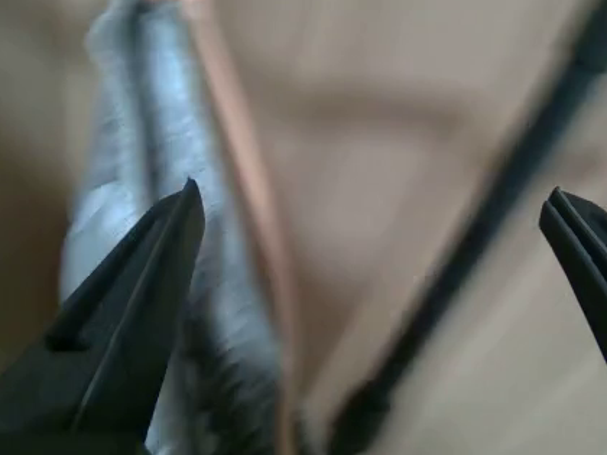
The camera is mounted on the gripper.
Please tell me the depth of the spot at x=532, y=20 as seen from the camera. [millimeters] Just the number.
370
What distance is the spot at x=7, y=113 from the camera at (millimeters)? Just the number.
394
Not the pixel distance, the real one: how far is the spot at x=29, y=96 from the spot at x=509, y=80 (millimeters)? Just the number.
406
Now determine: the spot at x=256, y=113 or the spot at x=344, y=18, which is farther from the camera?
spot at x=256, y=113
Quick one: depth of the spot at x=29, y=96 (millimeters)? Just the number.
386
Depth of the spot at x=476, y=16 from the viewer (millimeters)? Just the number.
362
